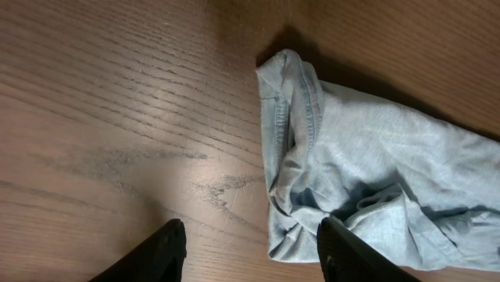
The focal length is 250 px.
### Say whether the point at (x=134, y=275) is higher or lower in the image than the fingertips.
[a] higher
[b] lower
[b]

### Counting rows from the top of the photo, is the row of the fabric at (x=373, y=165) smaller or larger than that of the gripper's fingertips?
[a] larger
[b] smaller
[b]

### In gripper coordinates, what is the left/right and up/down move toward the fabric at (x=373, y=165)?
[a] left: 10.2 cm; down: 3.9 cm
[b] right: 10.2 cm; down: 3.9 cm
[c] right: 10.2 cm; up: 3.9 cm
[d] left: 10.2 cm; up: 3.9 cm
[b]

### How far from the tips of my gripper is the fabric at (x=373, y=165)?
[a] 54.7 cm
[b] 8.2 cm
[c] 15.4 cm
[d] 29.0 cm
[c]

